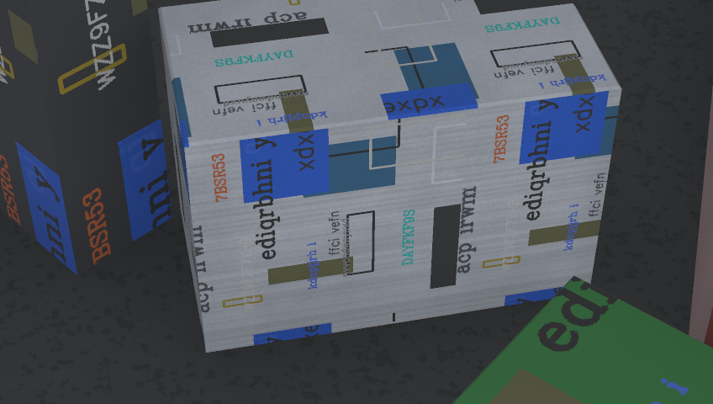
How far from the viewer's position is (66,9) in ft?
1.26

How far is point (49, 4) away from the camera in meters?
0.38

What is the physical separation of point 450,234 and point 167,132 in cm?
13.1

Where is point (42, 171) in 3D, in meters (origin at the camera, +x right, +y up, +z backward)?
(-0.093, 0.009, -0.422)

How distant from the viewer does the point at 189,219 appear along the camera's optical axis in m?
0.40

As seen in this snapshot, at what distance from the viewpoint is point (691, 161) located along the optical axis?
1.587 feet

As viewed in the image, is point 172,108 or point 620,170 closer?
point 172,108

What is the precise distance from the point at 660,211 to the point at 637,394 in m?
0.14

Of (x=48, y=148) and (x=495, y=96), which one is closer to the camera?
(x=495, y=96)

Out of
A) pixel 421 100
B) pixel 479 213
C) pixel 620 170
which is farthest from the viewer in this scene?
pixel 620 170

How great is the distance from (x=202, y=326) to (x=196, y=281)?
0.01 meters

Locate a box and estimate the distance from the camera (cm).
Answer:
(382,158), 38.3 cm

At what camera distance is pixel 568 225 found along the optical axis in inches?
16.34

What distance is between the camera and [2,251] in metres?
0.45

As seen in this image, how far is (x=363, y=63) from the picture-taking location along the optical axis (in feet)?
1.28

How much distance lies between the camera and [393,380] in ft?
1.35

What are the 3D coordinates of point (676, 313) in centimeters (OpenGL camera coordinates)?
(9.7, -3.4, -43.2)
